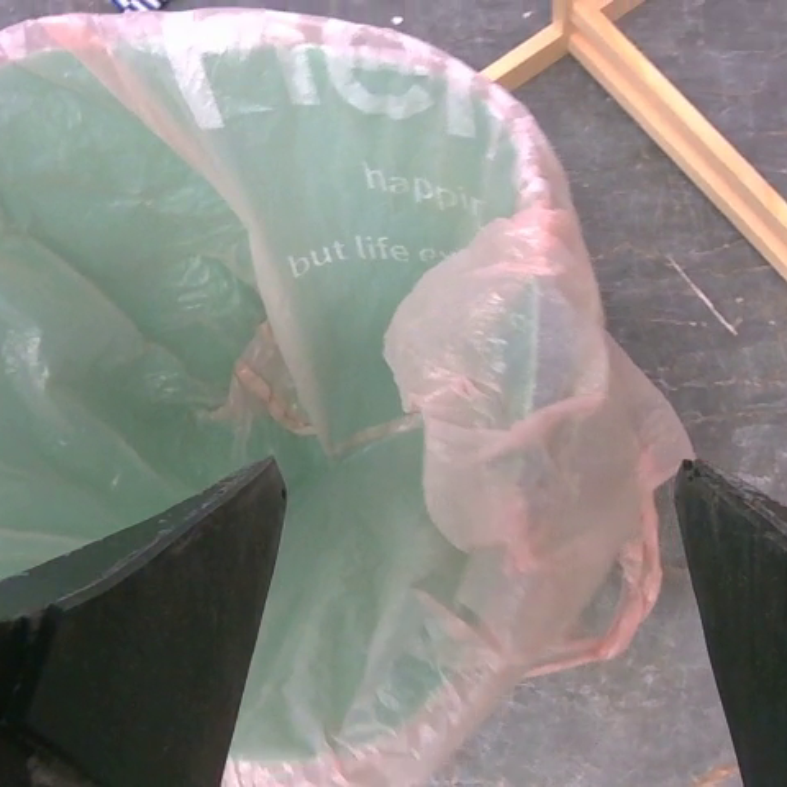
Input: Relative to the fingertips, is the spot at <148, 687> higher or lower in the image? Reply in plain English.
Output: The spot at <148, 687> is lower in the image.
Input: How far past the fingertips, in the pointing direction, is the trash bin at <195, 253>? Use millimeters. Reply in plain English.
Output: Moving straight along its axis, the tool tip reaches the level of the trash bin at <195, 253> after 157 mm.
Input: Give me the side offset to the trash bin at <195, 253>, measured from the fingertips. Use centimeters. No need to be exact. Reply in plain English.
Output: Lining my fingers up with the trash bin at <195, 253> takes a sideways move of 12 cm left.
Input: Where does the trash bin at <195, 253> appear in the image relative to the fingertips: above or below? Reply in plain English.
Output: The trash bin at <195, 253> appears above the fingertips in the image.
